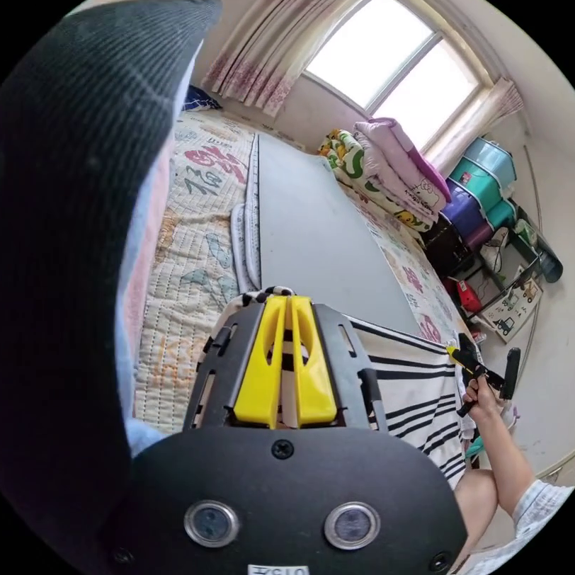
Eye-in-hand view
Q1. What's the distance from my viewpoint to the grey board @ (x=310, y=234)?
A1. 48.2 cm

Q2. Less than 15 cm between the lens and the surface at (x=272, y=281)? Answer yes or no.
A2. no

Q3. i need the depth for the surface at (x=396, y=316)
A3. 47.4 cm

